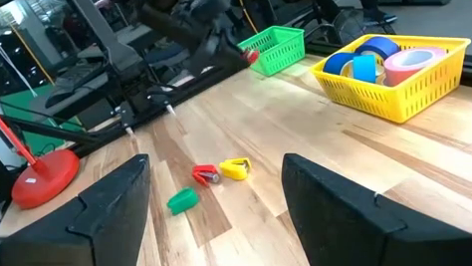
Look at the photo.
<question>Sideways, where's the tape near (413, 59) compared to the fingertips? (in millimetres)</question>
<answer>Right: 253 millimetres.</answer>
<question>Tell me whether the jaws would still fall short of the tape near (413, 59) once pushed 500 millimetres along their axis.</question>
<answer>No.</answer>
